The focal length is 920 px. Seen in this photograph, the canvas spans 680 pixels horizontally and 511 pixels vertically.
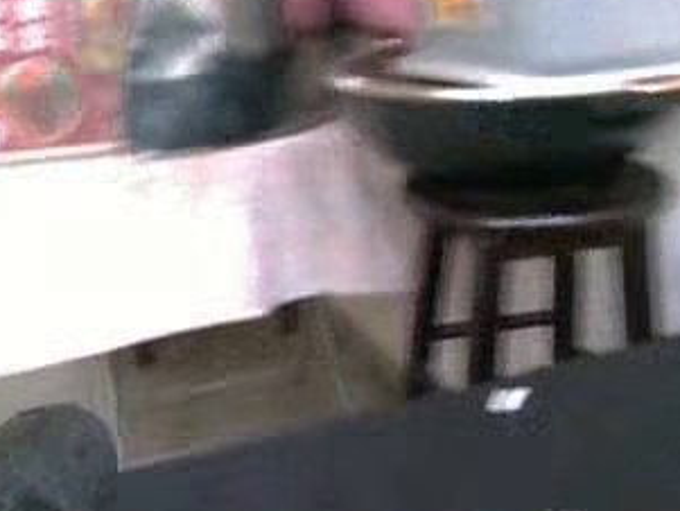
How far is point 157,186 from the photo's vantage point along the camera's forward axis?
992mm

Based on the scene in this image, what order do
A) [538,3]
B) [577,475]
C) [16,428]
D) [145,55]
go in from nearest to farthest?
[16,428] < [577,475] < [538,3] < [145,55]

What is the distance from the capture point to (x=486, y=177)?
828mm

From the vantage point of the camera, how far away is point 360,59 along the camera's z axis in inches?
36.92

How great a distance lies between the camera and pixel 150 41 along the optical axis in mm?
961

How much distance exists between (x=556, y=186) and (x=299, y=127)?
32.5cm

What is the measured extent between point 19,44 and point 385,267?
46.7 cm

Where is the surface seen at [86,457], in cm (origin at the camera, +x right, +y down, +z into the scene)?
(-2.5, 2.0, 8.9)

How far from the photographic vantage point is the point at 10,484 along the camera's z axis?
0.075m

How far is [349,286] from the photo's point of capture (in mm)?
1088

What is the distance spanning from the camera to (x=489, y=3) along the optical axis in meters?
0.777

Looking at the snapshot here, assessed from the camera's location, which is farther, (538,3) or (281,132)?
(281,132)

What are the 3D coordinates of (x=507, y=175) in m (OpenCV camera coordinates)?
(0.149, -0.071, 0.821)

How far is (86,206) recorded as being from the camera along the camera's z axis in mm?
978

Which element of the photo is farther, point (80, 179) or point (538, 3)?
point (80, 179)

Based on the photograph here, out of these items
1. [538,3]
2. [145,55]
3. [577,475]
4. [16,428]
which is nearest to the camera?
[16,428]

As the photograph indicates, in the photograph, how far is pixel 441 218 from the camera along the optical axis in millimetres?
843

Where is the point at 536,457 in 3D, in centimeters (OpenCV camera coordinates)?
(8.3, 8.5, 38.0)

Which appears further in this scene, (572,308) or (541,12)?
(572,308)

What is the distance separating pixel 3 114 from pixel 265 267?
323 millimetres

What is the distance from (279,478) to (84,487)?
29.6 cm

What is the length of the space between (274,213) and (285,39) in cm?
19.6

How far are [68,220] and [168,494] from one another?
66.4 cm
